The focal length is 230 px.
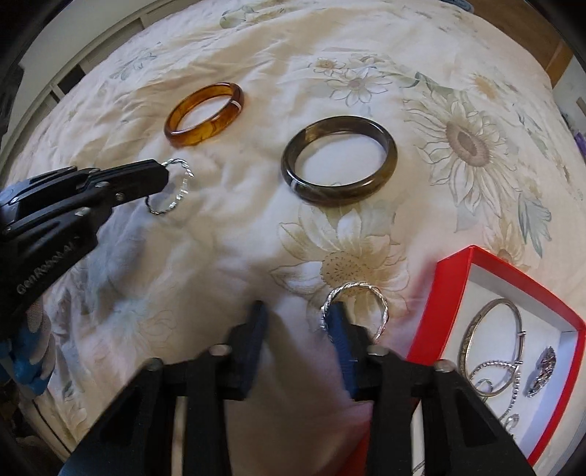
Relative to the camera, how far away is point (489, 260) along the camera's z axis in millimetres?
83

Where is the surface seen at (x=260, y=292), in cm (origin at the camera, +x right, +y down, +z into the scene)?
(-2.1, 2.3, 12.1)

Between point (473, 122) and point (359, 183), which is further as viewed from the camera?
point (473, 122)

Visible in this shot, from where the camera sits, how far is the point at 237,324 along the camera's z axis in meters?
0.12

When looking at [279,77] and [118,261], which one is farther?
[279,77]

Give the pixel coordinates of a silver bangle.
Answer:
(491, 344)

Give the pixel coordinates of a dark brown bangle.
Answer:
(338, 164)

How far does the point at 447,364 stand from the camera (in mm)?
64

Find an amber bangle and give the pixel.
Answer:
(205,113)

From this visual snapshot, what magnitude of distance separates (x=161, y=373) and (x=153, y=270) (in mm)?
89

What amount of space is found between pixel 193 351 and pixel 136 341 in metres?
0.05

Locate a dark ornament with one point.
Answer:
(541,370)

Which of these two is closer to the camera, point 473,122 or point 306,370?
point 306,370

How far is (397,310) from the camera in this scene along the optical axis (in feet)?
0.39

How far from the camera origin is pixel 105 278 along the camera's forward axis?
0.12m

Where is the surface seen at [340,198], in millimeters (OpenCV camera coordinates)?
(24, -29, 125)

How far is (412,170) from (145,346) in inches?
8.32

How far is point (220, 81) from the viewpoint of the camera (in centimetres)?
16.7

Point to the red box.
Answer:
(513, 273)

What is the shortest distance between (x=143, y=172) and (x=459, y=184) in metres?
0.21

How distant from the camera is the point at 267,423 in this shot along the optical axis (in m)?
0.10

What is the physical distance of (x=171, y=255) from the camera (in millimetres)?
131
